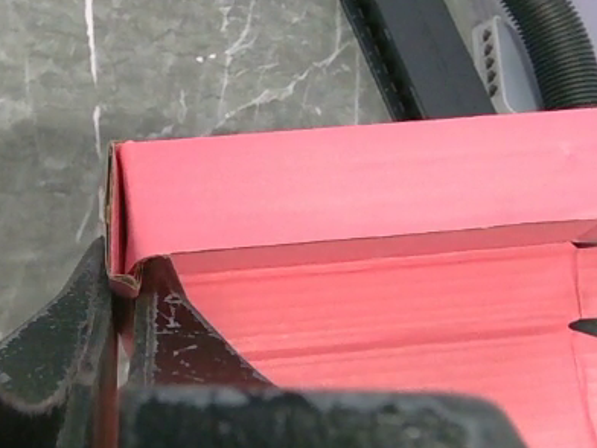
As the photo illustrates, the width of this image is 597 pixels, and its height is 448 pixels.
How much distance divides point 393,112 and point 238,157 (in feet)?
1.259

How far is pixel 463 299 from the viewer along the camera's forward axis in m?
0.197

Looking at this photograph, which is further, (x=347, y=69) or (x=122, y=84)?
(x=347, y=69)

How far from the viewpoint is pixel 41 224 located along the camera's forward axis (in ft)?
0.877

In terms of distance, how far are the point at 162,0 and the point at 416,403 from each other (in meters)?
0.356

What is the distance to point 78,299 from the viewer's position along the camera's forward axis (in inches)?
4.02

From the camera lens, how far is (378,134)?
0.390 feet

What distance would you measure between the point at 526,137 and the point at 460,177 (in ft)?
0.050

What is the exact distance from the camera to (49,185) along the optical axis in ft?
0.902

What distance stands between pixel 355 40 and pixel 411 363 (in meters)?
0.335

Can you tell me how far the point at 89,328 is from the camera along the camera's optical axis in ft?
0.297

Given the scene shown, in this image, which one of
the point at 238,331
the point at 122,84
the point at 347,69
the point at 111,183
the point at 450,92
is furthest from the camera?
the point at 450,92

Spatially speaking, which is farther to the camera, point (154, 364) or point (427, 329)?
point (427, 329)

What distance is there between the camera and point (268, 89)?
0.399 meters

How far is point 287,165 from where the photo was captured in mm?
113

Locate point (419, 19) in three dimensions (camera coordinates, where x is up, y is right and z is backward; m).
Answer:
(0.152, 0.087, -0.503)

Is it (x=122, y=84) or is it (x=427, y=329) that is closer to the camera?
(x=427, y=329)

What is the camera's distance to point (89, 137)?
0.974 ft

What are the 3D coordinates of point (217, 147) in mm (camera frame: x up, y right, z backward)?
(13, -14, -112)

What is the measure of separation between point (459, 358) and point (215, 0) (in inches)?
10.78

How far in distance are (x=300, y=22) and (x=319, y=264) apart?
0.296 meters

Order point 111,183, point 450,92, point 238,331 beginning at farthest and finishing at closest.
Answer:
point 450,92
point 238,331
point 111,183

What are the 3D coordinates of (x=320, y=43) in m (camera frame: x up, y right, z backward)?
(0.123, 0.014, -0.450)
